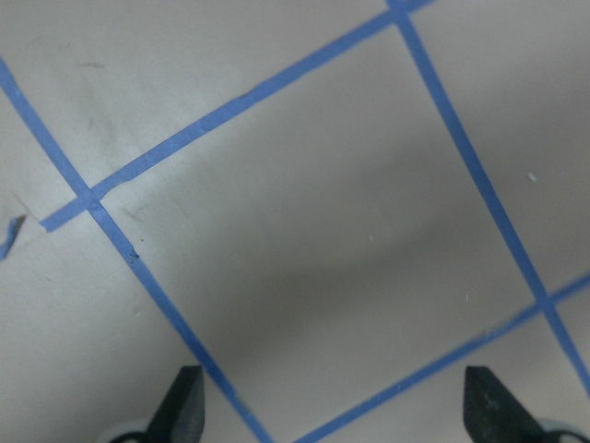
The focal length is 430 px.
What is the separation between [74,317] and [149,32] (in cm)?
21.7

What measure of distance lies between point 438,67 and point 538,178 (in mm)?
114

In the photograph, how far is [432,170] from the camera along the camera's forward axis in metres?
0.318

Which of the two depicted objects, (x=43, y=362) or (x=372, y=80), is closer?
(x=372, y=80)

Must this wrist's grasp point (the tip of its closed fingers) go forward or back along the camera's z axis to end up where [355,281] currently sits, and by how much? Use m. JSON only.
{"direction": "forward", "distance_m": 0.169}

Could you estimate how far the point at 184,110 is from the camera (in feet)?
0.993

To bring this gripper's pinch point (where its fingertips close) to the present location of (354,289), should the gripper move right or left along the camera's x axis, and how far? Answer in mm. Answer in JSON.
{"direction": "right", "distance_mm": 31}

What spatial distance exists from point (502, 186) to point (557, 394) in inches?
7.35

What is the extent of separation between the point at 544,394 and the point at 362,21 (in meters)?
0.333

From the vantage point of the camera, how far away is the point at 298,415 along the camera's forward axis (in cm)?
34.9

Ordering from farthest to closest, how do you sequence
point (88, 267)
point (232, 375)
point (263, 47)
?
point (232, 375)
point (88, 267)
point (263, 47)

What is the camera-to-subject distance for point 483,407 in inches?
5.12

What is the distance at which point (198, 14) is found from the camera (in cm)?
29.3

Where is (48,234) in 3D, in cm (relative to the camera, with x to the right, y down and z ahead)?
(-18.4, 1.0, 31.3)

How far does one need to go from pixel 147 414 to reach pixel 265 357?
0.350ft

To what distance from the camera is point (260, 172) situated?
12.30 inches

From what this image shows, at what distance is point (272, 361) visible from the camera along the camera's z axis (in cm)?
33.9

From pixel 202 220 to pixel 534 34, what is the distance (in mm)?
274

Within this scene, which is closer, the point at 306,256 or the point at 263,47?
the point at 263,47

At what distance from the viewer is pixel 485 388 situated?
13.0 centimetres

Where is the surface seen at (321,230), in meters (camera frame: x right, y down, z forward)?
(0.017, 0.007, 0.322)

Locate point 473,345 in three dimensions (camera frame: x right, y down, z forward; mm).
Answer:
(141, 101, 344)

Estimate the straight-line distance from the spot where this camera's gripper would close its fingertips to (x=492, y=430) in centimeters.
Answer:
5.8

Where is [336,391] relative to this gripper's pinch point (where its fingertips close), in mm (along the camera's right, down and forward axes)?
(18, 80, 186)

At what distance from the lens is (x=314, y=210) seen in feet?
1.046

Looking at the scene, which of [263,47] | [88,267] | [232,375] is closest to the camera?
[263,47]

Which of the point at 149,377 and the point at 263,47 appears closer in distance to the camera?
the point at 263,47
